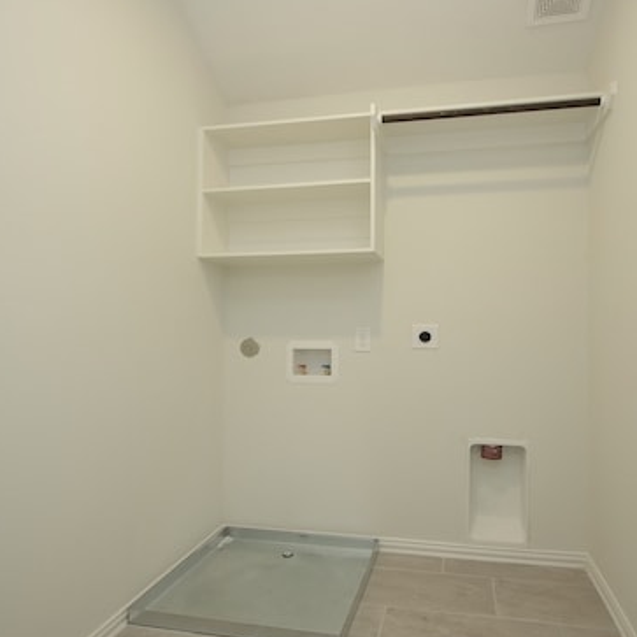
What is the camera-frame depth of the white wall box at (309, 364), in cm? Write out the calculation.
Opposite edges: (287, 362), (338, 362)
Actual span across the line of sight: about 28.2 cm
Span in the image = 338 - 287 = 51 px
Focal length: about 410 px
Depth = focal length * actual span / span in the image = 410 * 28.2 / 51 = 226.7 cm
